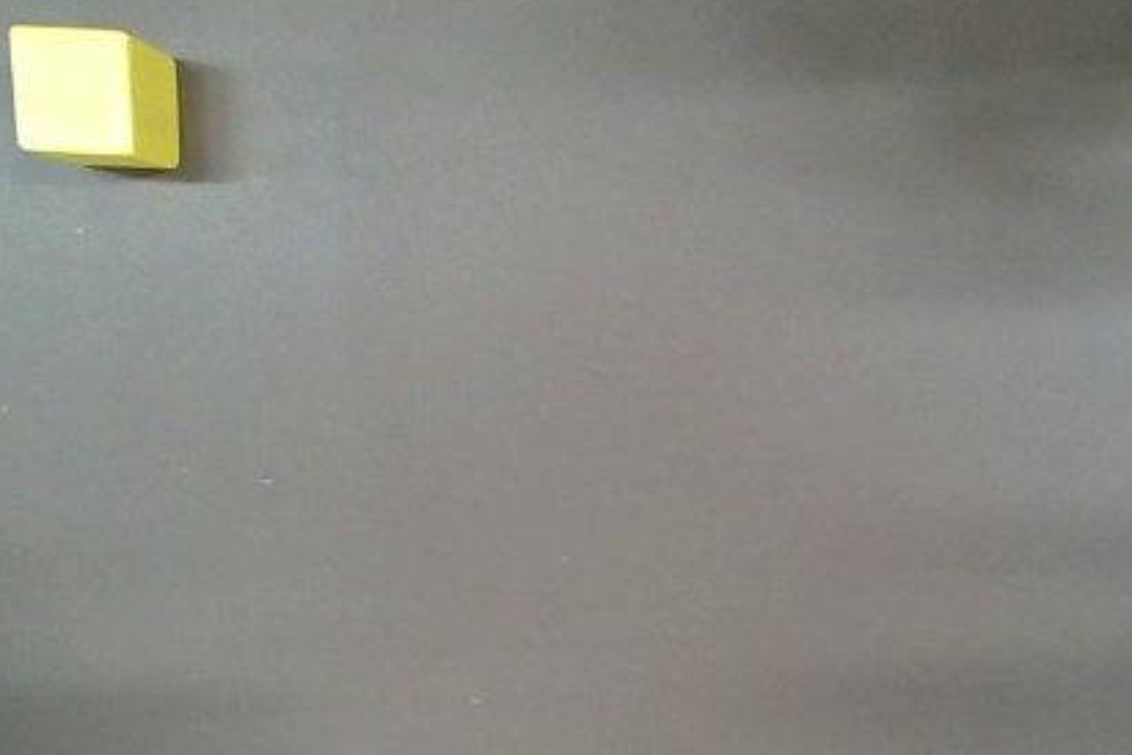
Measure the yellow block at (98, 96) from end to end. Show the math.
Physical span ≈ 6.5 cm
Edge pixels: (15, 96), (177, 96)
Span in the image = 177 − 15 = 162 px
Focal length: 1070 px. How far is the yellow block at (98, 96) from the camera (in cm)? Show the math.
Depth = focal length × physical span ÷ span in the image = 1070 × 6.5 ÷ 162 = 42.9 cm
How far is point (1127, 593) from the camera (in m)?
0.542
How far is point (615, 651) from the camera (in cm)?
54.8
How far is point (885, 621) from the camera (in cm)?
54.5
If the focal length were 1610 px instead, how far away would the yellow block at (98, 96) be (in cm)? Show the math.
Depth = focal length × physical span ÷ span in the image = 1610 × 6.5 ÷ 162 = 64.6 cm
